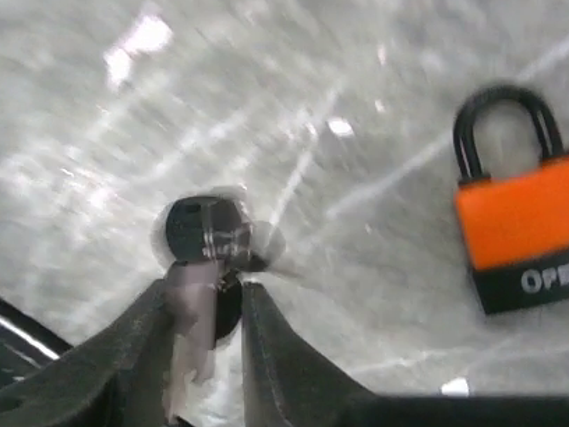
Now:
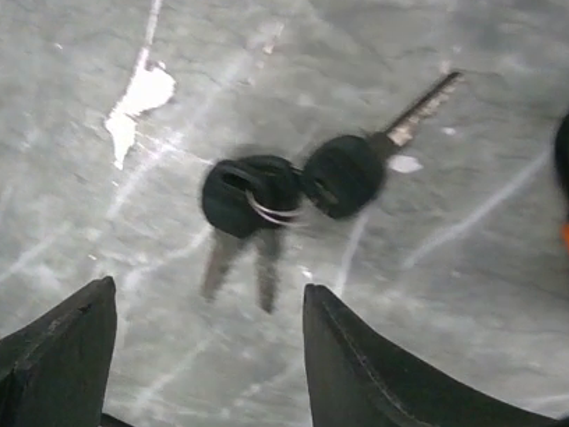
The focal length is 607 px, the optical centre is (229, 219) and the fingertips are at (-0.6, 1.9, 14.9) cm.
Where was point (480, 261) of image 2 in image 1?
[389, 220]
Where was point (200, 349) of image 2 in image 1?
[142, 271]
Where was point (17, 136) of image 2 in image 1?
[30, 56]
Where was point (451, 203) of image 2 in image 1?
[372, 165]
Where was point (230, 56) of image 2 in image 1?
[220, 19]
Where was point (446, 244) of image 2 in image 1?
[364, 202]
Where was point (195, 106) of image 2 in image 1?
[183, 54]
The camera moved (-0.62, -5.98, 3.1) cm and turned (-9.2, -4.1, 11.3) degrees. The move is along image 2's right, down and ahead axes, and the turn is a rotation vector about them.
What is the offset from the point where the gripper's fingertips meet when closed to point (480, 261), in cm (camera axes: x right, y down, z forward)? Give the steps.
Match in image 1: (389, 220)
Lens distortion: small
Corrected for the turn = (389, 220) rotated by (9.2, 4.1, -11.3) degrees = (427, 84)
Disparity in y = 84 − 261 = -177 px
Pixels from centre = 84 − 219 = -135 px
Depth = (focal length × move down − pixels from centre × move ahead) / disparity = (607 × (-5.98) − (-135) × 3.1) / (-177) = (-3629.86 − (-418.5)) / (-177) = -3211.36 / (-177) = 18.1 cm
Right of the camera = (x − centre x) × depth / focal length = (480 − 229) × 18.1 / 607 = 7.5 cm
Down from the camera = (y − centre y) × depth / focal length = (261 − 219) × 18.1 / 607 = 1.3 cm
Offset = (right, down, depth) − fingertips = (7.5, 1.3, 18.1) − (-0.6, 1.9, 14.9) = (8.1, -0.6, 3.2) cm
Between the fingers? no
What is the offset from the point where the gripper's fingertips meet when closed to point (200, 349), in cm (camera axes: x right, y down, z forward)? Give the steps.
Match in image 1: (142, 271)
Lens distortion: small
Corrected for the turn = (142, 271) rotated by (9.2, 4.1, -11.3) degrees = (188, 186)
Disparity in y = 186 − 349 = -163 px
Pixels from centre = 186 − 219 = -33 px
Depth = (focal length × move down − pixels from centre × move ahead) / disparity = (607 × (-5.98) − (-33) × 3.1) / (-163) = (-3629.86 − (-102.3)) / (-163) = -3527.56 / (-163) = 21.6 cm
Right of the camera = (x − centre x) × depth / focal length = (200 − 229) × 21.6 / 607 = -1.0 cm
Down from the camera = (y − centre y) × depth / focal length = (349 − 219) × 21.6 / 607 = 4.6 cm
Offset = (right, down, depth) − fingertips = (-1.0, 4.6, 21.6) − (-0.6, 1.9, 14.9) = (-0.4, 2.7, 6.7) cm
Between the fingers? no
